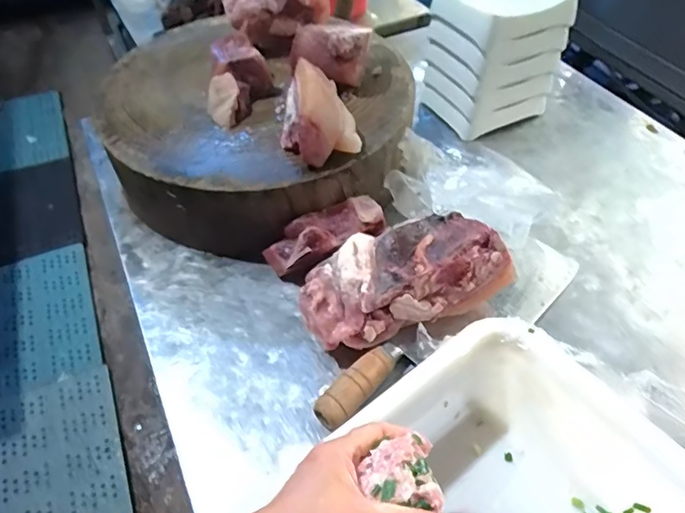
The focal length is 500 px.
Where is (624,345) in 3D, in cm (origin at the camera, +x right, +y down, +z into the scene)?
(29.2, 9.2, 52.3)

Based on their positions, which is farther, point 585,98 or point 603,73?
point 603,73

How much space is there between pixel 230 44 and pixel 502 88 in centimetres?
36.5

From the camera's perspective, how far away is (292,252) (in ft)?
1.850

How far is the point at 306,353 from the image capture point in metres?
0.528

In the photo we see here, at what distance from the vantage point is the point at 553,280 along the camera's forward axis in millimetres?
573

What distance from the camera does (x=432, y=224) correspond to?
0.533 meters

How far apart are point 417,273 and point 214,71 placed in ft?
1.166

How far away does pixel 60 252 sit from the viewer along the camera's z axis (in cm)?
159.1

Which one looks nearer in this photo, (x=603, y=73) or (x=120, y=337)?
(x=120, y=337)

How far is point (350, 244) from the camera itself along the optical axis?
0.515 meters

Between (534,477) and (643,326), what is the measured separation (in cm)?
21.6

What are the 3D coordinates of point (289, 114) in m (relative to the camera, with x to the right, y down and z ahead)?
(-0.060, -0.160, 0.569)

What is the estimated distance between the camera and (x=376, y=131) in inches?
23.54

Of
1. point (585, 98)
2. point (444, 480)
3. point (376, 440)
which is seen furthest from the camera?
point (585, 98)

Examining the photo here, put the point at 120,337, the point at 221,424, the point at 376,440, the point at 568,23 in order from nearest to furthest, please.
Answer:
the point at 376,440
the point at 221,424
the point at 568,23
the point at 120,337

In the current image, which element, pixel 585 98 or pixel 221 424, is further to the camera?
pixel 585 98

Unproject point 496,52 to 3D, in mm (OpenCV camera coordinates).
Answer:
(196, -262, 646)

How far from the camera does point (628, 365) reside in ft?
1.665

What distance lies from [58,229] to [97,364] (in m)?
0.557

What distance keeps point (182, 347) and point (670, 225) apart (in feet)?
1.972

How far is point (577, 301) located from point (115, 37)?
1594 mm

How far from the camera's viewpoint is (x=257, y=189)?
53.7 cm
